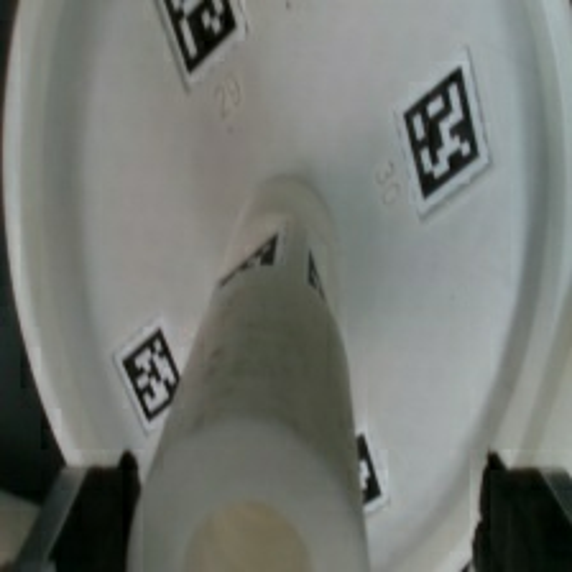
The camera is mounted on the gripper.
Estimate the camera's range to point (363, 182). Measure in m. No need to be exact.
0.15 metres.
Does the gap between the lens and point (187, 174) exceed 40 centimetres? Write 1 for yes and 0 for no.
0
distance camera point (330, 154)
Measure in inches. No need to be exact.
6 inches.
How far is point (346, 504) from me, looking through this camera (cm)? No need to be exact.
7 centimetres.
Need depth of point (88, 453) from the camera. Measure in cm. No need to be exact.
18 centimetres.
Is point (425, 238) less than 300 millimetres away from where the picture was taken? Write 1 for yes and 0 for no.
1
